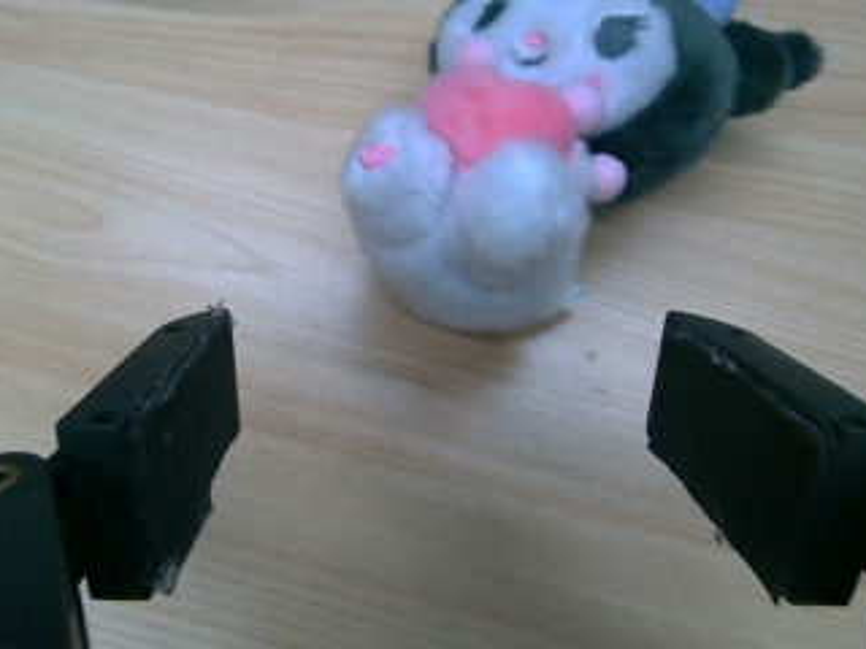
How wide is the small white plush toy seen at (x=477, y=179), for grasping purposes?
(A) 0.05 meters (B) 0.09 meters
(A) 0.05 meters

